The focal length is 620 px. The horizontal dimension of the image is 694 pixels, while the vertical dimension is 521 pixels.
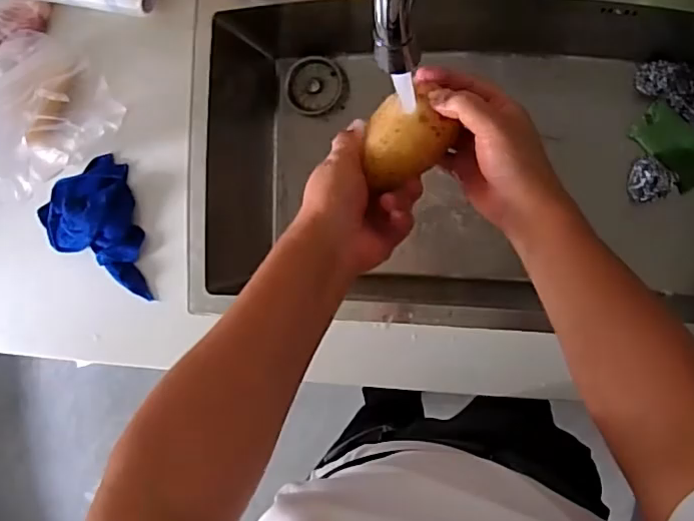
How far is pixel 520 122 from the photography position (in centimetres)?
47.4

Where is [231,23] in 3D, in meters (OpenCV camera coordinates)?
(-0.159, -0.334, 0.804)

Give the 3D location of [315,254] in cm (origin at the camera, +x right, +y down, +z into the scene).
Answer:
(-2.4, -0.5, 46.2)

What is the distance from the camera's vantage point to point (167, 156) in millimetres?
737

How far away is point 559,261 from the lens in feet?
1.44

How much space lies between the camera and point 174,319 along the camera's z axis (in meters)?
0.74

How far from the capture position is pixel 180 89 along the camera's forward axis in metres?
0.73

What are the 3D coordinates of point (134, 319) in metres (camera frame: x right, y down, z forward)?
(-0.277, 0.071, 0.766)

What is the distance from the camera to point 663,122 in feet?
2.51

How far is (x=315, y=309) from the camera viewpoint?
461 mm

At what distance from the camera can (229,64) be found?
0.91 metres

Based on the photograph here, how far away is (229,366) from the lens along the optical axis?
1.315 feet
